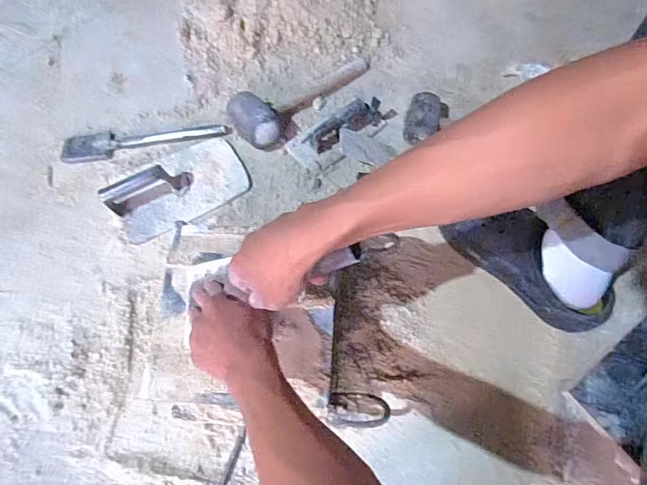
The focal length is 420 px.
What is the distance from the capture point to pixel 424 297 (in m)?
0.65

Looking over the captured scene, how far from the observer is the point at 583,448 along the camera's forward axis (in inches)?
19.67

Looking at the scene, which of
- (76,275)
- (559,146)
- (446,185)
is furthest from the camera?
(76,275)

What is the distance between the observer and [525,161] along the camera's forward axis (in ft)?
0.86

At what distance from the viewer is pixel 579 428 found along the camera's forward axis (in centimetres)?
50.6

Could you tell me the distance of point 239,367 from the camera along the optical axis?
0.39 metres

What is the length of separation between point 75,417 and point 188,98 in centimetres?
58.7

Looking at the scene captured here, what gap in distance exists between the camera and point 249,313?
1.434ft

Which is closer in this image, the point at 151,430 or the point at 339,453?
the point at 339,453

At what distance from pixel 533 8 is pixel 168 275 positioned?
884mm

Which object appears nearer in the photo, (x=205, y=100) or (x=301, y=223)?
(x=301, y=223)

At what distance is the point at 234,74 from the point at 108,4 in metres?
0.38

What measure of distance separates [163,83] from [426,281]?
640mm

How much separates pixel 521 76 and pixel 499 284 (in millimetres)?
429

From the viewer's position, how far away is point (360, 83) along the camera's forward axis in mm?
830

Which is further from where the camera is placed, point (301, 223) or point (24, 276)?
point (24, 276)

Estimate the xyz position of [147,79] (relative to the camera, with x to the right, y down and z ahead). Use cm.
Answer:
(-35.7, -33.0, 85.5)

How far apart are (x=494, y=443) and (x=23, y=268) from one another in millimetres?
796

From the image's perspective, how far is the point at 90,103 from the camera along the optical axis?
0.84 metres

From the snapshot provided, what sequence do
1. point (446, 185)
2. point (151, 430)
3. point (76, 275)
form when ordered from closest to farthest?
point (446, 185)
point (151, 430)
point (76, 275)

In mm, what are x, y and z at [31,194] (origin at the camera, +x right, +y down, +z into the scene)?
(-538, -89, 779)

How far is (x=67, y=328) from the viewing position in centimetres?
68.0

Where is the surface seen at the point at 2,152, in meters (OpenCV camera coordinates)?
(-0.618, -0.173, 0.814)
